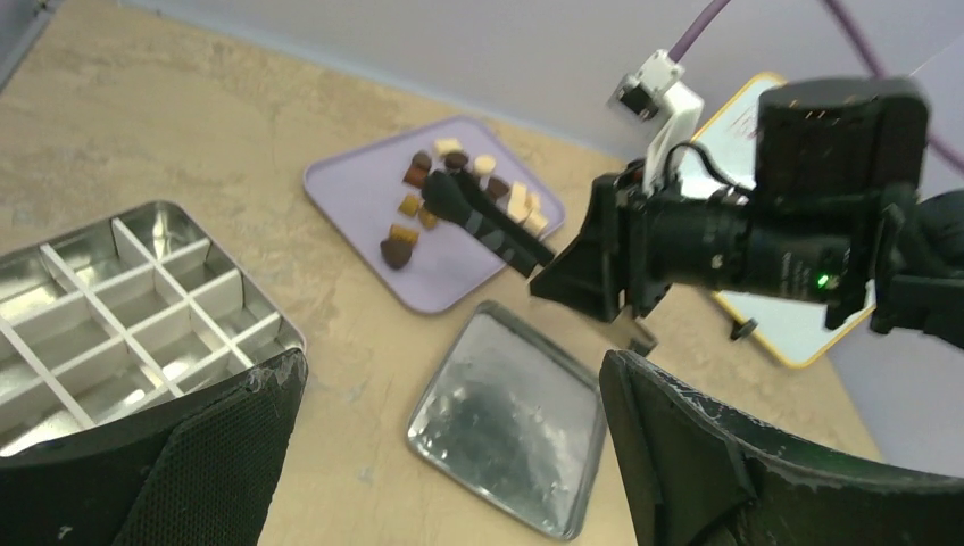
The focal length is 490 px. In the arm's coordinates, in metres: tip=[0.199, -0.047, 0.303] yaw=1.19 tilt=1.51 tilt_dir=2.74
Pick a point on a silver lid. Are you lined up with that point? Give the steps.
Silver lid: at (512, 421)
Spot straight below the gripper: (314, 536)
Offset right in the image ≈ 0.164 m
Offset up in the image ≈ 0.115 m
Image right, in the arm's axes = (cos(yaw), sin(yaw)) = (cos(1.19), sin(1.19)) = (0.372, 0.928)
Image up, in the arm's axes = (-sin(yaw), cos(yaw)) = (-0.928, 0.372)
Move = offset right × image right + offset up × image up = 0.164 × (0.372, 0.928) + 0.115 × (-0.928, 0.372) = (-0.046, 0.195) m
Goal = tip + move = (0.199, -0.047) + (-0.046, 0.195) = (0.153, 0.148) m
Length of the move = √((-0.046)² + 0.195²) = 0.200 m
Lined up (within 0.02 m)? 0.200 ≥ 0.02, so no
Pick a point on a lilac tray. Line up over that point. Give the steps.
Lilac tray: at (352, 199)
Spot straight below the gripper: (314, 536)
Offset right in the image ≈ -0.033 m, after correcting for the viewing angle (in raw pixels, the point is right of the landing spot)
Offset up in the image ≈ 0.335 m
Image right, in the arm's axes = (cos(yaw), sin(yaw)) = (cos(1.19), sin(1.19)) = (0.372, 0.928)
Image up, in the arm's axes = (-sin(yaw), cos(yaw)) = (-0.928, 0.372)
Move = offset right × image right + offset up × image up = -0.033 × (0.372, 0.928) + 0.335 × (-0.928, 0.372) = (-0.323, 0.094) m
Goal = tip + move = (0.199, -0.047) + (-0.323, 0.094) = (-0.124, 0.047) m
Length of the move = √((-0.323)² + 0.094²) = 0.336 m
Lined up before the move (within 0.02 m)? 0.336 ≥ 0.02, so no
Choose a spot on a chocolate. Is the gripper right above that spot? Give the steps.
Chocolate: at (396, 253)
Spot straight below the gripper: (314, 536)
Offset right in the image ≈ 0.023 m
Offset up in the image ≈ 0.263 m
Image right, in the arm's axes = (cos(yaw), sin(yaw)) = (cos(1.19), sin(1.19)) = (0.372, 0.928)
Image up, in the arm's axes = (-sin(yaw), cos(yaw)) = (-0.928, 0.372)
Move = offset right × image right + offset up × image up = 0.023 × (0.372, 0.928) + 0.263 × (-0.928, 0.372) = (-0.236, 0.119) m
Goal = tip + move = (0.199, -0.047) + (-0.236, 0.119) = (-0.037, 0.072) m
Length of the move = √((-0.236)² + 0.119²) = 0.264 m
Lined up (within 0.02 m)? 0.264 ≥ 0.02, so no
